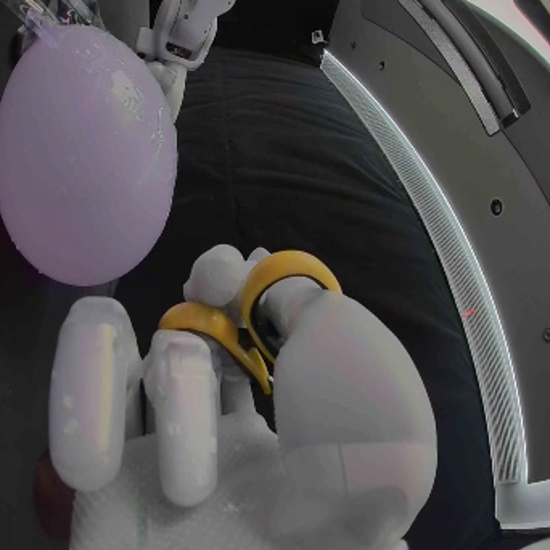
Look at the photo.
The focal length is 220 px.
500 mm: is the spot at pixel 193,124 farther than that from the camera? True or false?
True

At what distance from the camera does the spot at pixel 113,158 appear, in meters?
It's about 0.10 m away.

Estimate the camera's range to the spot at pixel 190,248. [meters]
The spot at pixel 190,248 sits about 0.74 m away.

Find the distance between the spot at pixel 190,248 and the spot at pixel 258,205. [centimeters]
Estimated: 34 cm.

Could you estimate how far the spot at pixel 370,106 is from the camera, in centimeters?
The spot at pixel 370,106 sits about 171 cm away.

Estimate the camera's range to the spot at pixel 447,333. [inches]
Depth: 39 in.

